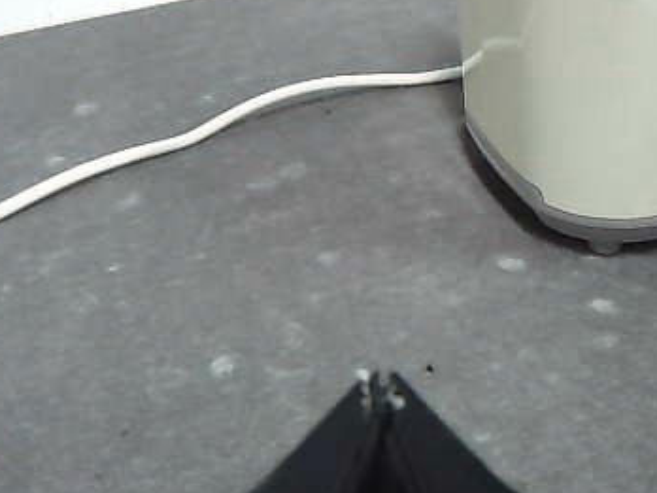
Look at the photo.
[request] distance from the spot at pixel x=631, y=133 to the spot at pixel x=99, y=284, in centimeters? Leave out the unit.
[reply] 23.6
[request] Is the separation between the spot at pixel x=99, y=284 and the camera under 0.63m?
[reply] Yep
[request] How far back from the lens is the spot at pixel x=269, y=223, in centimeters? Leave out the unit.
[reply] 41.0
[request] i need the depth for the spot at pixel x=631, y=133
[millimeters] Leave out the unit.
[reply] 307
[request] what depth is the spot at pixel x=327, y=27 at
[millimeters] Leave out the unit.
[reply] 628
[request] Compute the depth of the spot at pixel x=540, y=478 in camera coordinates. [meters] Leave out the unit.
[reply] 0.262
